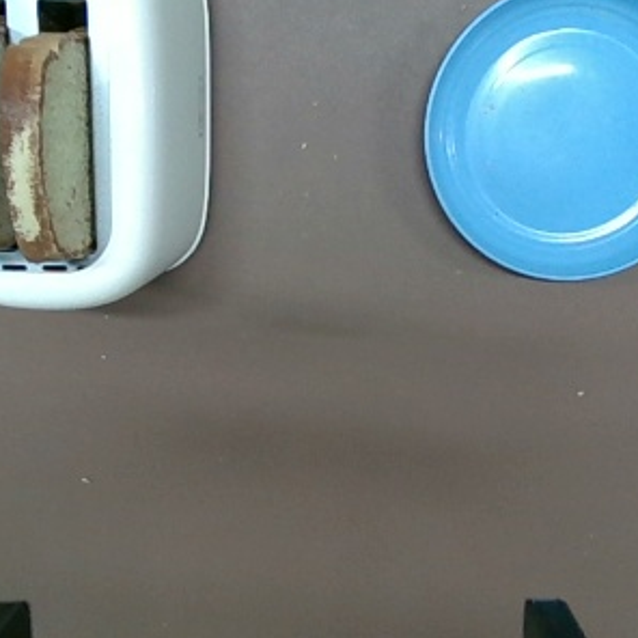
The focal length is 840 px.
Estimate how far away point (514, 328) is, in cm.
60.7
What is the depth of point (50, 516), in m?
0.65
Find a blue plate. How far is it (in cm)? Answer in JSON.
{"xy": [576, 98], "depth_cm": 56.4}
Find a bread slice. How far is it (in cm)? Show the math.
Location: (46, 78)
Edge pixels: (42, 34), (52, 258)
Size in the image = sqrt((52 - 42)**2 + (258 - 34)**2) = 224 px
Real size ~ 10.1 cm
Depth = focal length * real size / size in the image = 840 * 10.1 / 224 = 37.9 cm
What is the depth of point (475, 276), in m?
0.60
